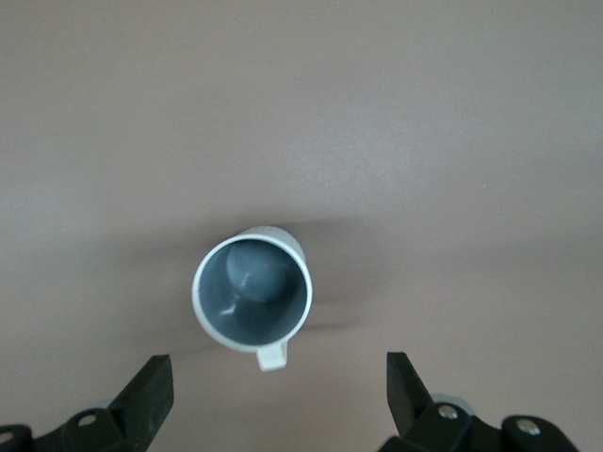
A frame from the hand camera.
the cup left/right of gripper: Left.
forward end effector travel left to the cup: 0.18 m.
